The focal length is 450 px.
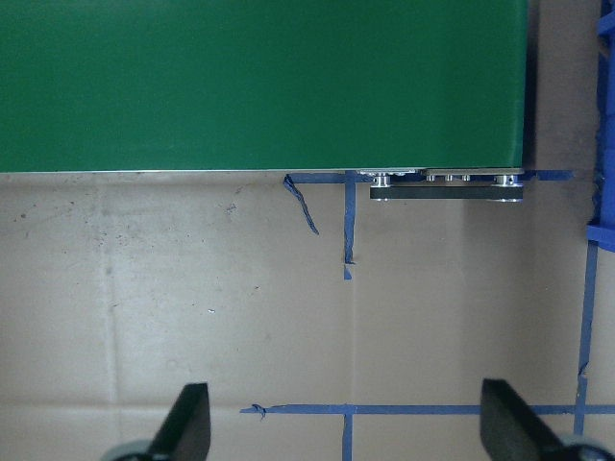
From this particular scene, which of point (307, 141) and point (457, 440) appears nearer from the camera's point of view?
point (307, 141)

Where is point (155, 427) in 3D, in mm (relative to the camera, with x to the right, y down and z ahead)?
(-164, 210, 476)

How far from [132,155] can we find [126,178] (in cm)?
8.1

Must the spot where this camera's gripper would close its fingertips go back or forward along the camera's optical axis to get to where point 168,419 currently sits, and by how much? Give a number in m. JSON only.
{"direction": "back", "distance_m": 0.038}

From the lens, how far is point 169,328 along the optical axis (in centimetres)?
46.2

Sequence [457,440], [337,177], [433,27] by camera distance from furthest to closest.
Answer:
[457,440] → [337,177] → [433,27]

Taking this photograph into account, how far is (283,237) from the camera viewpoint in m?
0.447

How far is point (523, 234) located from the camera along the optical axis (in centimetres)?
43.9

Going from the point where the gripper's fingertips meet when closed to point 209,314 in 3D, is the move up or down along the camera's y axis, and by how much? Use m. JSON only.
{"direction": "down", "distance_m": 0.029}

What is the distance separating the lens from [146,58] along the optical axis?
363 millimetres

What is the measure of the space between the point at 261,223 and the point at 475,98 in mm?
223

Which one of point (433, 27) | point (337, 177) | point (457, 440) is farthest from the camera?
point (457, 440)

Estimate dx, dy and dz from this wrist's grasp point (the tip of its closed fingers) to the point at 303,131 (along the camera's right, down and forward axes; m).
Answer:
(-0.017, -0.139, 0.205)

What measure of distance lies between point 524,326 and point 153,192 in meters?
0.395

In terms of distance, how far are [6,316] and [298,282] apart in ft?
1.012

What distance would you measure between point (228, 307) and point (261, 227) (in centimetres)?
9.1

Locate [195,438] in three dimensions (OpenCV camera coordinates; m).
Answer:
(-0.033, 0.060, 0.130)

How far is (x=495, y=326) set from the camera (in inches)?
17.75

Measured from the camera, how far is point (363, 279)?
1.475ft

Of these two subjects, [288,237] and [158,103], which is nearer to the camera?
[158,103]

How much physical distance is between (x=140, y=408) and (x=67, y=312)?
0.416 feet

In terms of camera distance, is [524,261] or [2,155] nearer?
[2,155]

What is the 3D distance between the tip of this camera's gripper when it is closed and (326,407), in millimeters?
332

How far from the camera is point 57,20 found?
1.186 ft

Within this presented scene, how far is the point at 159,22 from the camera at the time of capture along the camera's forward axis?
35.9 centimetres

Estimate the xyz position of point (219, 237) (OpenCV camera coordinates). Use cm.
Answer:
(-9.0, 0.7, 44.9)

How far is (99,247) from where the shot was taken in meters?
0.454
